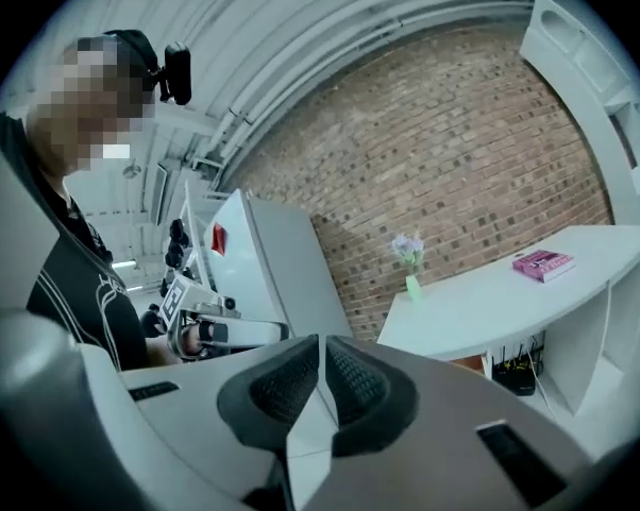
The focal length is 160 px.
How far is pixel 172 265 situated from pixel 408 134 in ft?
7.893

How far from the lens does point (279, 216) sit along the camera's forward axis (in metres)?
0.932

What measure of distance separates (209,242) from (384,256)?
1.181 metres

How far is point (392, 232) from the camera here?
1004 mm

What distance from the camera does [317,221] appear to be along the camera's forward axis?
1.290 meters

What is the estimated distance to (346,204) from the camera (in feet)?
3.772

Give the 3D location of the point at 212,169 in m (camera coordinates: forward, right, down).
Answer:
(1.884, -1.548, -1.236)

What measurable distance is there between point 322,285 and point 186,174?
207.3cm

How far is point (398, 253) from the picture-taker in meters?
0.802

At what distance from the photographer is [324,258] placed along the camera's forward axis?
1.201 meters

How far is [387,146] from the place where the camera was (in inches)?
36.88

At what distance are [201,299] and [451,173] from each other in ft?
4.171

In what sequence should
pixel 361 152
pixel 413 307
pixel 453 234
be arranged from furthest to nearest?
pixel 361 152 > pixel 453 234 > pixel 413 307

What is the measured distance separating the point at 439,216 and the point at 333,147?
936 mm

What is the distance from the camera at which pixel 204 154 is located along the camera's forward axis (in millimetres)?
1403

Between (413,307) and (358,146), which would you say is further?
(358,146)

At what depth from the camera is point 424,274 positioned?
92.5cm

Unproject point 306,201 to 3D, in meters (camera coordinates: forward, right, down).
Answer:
(1.322, -0.113, -0.462)

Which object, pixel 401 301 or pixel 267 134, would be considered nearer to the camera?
pixel 401 301

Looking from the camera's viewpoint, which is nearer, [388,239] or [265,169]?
[388,239]

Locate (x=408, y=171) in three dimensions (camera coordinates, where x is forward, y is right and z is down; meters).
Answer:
(0.898, 0.578, -0.545)

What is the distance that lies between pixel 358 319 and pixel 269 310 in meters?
0.772

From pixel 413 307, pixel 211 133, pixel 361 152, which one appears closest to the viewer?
pixel 413 307
